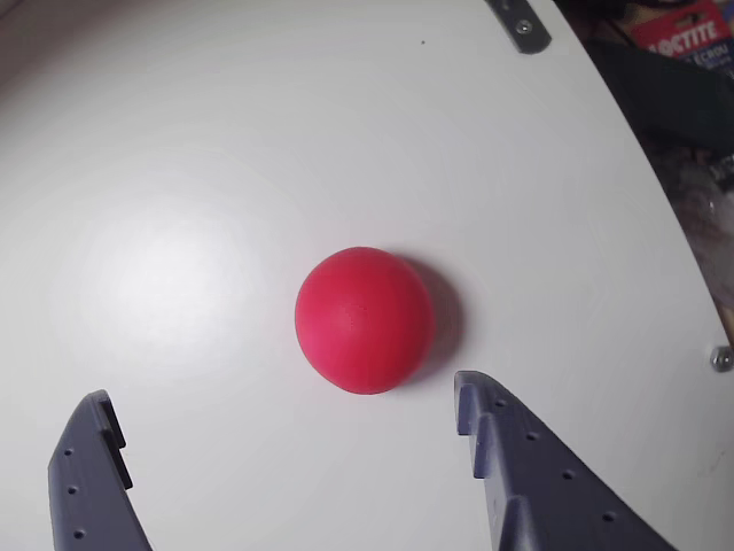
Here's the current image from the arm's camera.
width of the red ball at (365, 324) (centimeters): 5.9
